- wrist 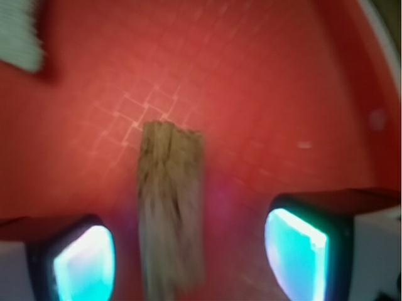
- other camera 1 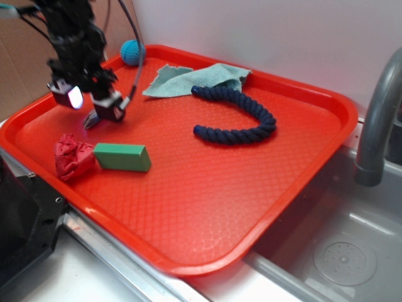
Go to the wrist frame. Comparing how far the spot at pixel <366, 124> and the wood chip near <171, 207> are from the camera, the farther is the spot at pixel <366, 124>.
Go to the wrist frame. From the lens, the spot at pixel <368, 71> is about 0.082 m away.
